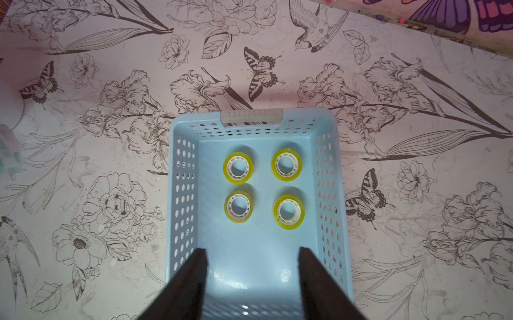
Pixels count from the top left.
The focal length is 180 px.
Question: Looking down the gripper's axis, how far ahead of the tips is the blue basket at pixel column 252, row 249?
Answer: 0.134 metres.

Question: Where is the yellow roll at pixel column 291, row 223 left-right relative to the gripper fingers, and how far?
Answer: Right 0.058 metres.

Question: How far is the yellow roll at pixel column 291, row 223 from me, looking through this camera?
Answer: 0.274 metres.

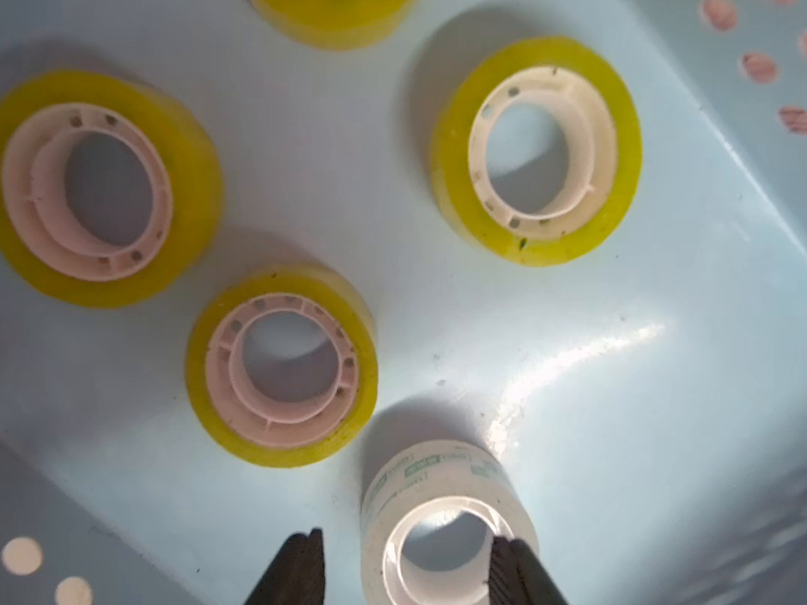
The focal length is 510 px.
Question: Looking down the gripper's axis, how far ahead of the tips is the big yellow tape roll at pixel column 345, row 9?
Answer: 0.059 metres.

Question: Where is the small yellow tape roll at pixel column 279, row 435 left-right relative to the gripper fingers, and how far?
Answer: Left 0.033 metres.

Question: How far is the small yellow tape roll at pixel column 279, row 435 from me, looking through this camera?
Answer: 0.128 metres.

